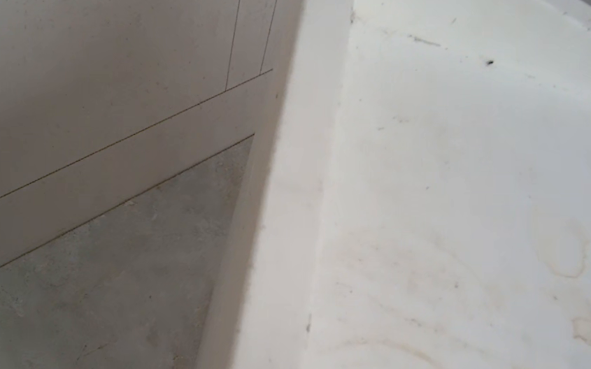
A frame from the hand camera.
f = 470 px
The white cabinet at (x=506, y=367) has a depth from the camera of 13.9 cm.
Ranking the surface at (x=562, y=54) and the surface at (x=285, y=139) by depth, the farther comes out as the surface at (x=562, y=54).
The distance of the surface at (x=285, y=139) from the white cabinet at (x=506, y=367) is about 9.3 cm.
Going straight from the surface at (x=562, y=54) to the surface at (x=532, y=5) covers 2.4 cm.
